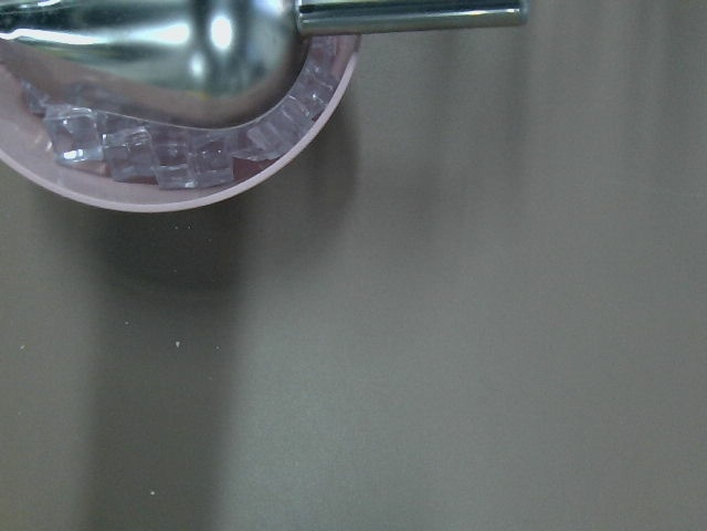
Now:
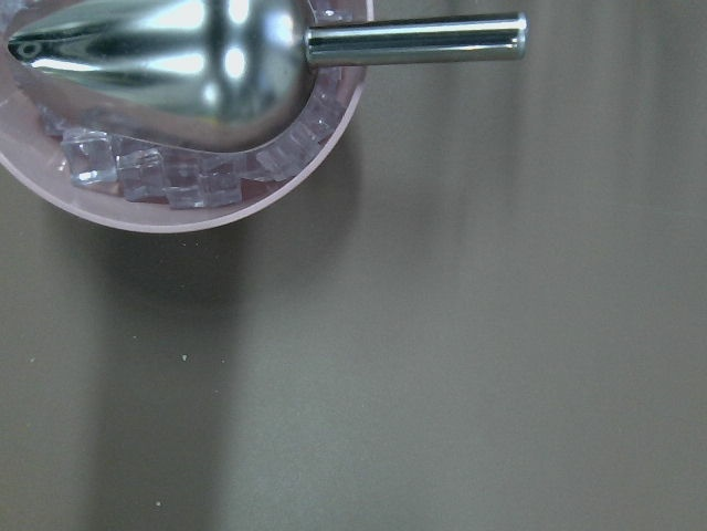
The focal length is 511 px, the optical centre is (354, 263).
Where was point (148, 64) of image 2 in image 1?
[130, 34]
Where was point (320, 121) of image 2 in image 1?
[314, 95]
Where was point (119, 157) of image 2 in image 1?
[106, 135]
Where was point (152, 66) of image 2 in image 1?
[135, 36]
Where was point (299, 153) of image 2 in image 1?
[292, 129]
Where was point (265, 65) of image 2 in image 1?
[253, 34]
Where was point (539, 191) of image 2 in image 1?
[543, 172]
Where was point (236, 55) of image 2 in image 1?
[223, 23]
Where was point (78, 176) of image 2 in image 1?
[63, 155]
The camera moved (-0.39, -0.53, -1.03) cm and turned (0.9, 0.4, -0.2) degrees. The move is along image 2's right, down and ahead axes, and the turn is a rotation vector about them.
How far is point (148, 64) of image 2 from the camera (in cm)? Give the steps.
In image 1: (130, 34)
Lens distortion: small
With the camera's turn undone = (130, 34) rotated by (-0.9, -0.4, 0.2) degrees = (128, 42)
Shift in y = 42 - 64 = -22 px
Pixels from centre = 42 - 263 = -221 px
Depth = (focal length × move down - pixels from centre × move ahead) / shift = (511 × (-0.53) - (-221) × (-1.03)) / (-22) = (-270.83 - 227.63) / (-22) = -498.46 / (-22) = 22.7 cm
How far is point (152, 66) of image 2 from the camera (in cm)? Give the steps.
In image 1: (135, 36)
Lens distortion: small
With the camera's turn undone = (135, 36) rotated by (-0.9, -0.4, 0.2) degrees = (133, 44)
Shift in y = 44 - 66 = -22 px
Pixels from centre = 44 - 263 = -219 px
Depth = (focal length × move down - pixels from centre × move ahead) / shift = (511 × (-0.53) - (-219) × (-1.03)) / (-22) = (-270.83 - 225.57) / (-22) = -496.4 / (-22) = 22.6 cm
